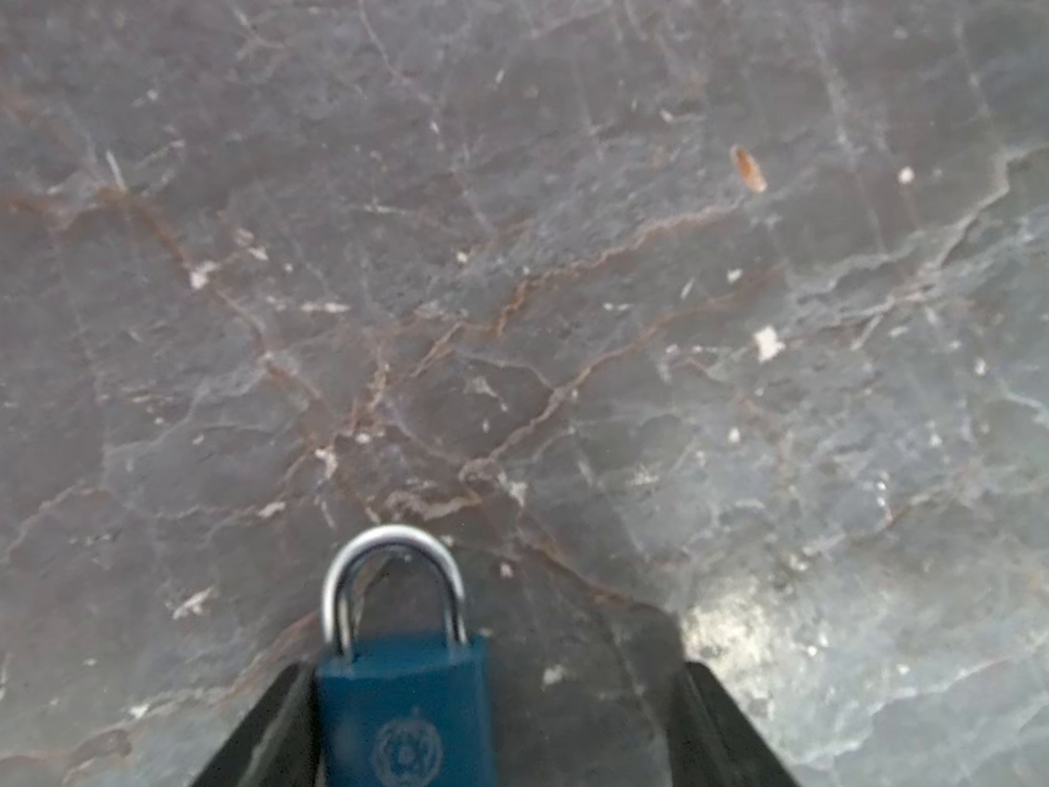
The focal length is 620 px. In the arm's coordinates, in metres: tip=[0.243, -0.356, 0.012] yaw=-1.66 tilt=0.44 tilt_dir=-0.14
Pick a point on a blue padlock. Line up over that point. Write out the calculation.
Blue padlock: at (407, 744)
Spot straight below the gripper: (483, 706)
Error right in the picture ≈ -0.011 m
Error up in the picture ≈ -0.001 m
Picture right, in the arm's axes = (cos(yaw), sin(yaw)) = (cos(-1.66), sin(-1.66)) = (-0.089, -0.996)
Picture up, in the arm's axes = (-sin(yaw), cos(yaw)) = (0.996, -0.089)
Move = error right × picture right + error up × picture up = -0.011 × (-0.089, -0.996) + (-0.001) × (0.996, -0.089) = (0.000, 0.011) m
Target = tip + move = (0.243, -0.356) + (0.000, 0.011) = (0.243, -0.345) m
Distance to move = √(0.000² + 0.011²) = 0.011 m
Lined up before moving (within 0.02 m)? 0.011 < 0.02, so yes
